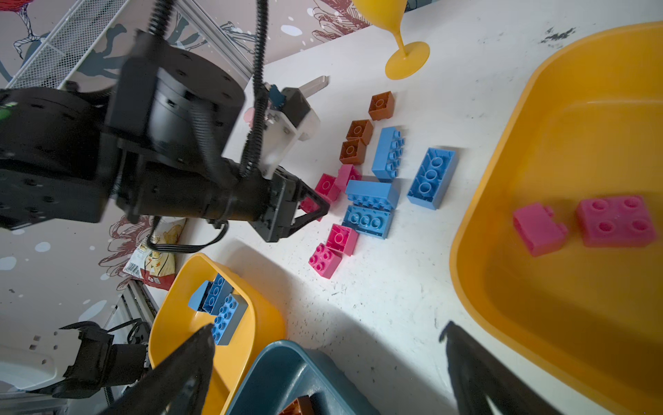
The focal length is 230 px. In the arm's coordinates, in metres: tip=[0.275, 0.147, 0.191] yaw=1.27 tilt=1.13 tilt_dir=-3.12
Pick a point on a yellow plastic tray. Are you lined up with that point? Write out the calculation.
Yellow plastic tray: at (572, 306)
Going straight down, the gripper lands at: (431, 349)
Gap right in the image ≈ 0.113 m
Gap up in the image ≈ 0.025 m
Image right, in the arm's axes = (cos(yaw), sin(yaw)) = (cos(1.27), sin(1.27)) = (0.296, 0.955)
Image up, in the arm's axes = (-sin(yaw), cos(yaw)) = (-0.955, 0.296)
Move = gap right * image right + gap up * image up = 0.113 * (0.296, 0.955) + 0.025 * (-0.955, 0.296) = (0.010, 0.115) m
New position = tip + move = (0.275, 0.147) + (0.010, 0.115) = (0.285, 0.262) m
Length of the move = sqrt(0.010^2 + 0.115^2) = 0.115 m
Lined up (within 0.02 m)? 0.115 >= 0.02, so no
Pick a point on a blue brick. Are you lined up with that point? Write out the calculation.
Blue brick: at (429, 186)
Going straight down, the gripper lands at: (431, 349)
Gap right in the image ≈ 0.037 m
Gap up in the image ≈ 0.152 m
Image right, in the arm's axes = (cos(yaw), sin(yaw)) = (cos(1.27), sin(1.27)) = (0.296, 0.955)
Image up, in the arm's axes = (-sin(yaw), cos(yaw)) = (-0.955, 0.296)
Move = gap right * image right + gap up * image up = 0.037 * (0.296, 0.955) + 0.152 * (-0.955, 0.296) = (-0.134, 0.080) m
New position = tip + move = (0.275, 0.147) + (-0.134, 0.080) = (0.141, 0.227) m
Length of the move = sqrt((-0.134)^2 + 0.080^2) = 0.156 m
Lined up (within 0.02 m)? 0.156 >= 0.02, so no
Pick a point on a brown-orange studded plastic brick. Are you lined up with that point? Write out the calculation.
Brown-orange studded plastic brick: at (383, 102)
Going straight down, the gripper lands at: (431, 349)
Gap right in the image ≈ 0.006 m, after correcting for the viewing angle (in raw pixels, the point is left of the landing spot)
Gap up in the image ≈ 0.305 m
Image right, in the arm's axes = (cos(yaw), sin(yaw)) = (cos(1.27), sin(1.27)) = (0.296, 0.955)
Image up, in the arm's axes = (-sin(yaw), cos(yaw)) = (-0.955, 0.296)
Move = gap right * image right + gap up * image up = 0.006 * (0.296, 0.955) + 0.305 * (-0.955, 0.296) = (-0.289, 0.096) m
New position = tip + move = (0.275, 0.147) + (-0.289, 0.096) = (-0.014, 0.243) m
Length of the move = sqrt((-0.289)^2 + 0.096^2) = 0.305 m
Lined up (within 0.02 m)? 0.305 >= 0.02, so no
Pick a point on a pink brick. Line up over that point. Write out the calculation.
Pink brick: at (542, 234)
Going straight down, the gripper lands at: (431, 349)
Gap right in the image ≈ 0.109 m
Gap up in the image ≈ 0.070 m
Image right, in the arm's axes = (cos(yaw), sin(yaw)) = (cos(1.27), sin(1.27)) = (0.296, 0.955)
Image up, in the arm's axes = (-sin(yaw), cos(yaw)) = (-0.955, 0.296)
Move = gap right * image right + gap up * image up = 0.109 * (0.296, 0.955) + 0.070 * (-0.955, 0.296) = (-0.035, 0.125) m
New position = tip + move = (0.275, 0.147) + (-0.035, 0.125) = (0.240, 0.272) m
Length of the move = sqrt((-0.035)^2 + 0.125^2) = 0.130 m
Lined up before the move (within 0.02 m)? 0.130 >= 0.02, so no
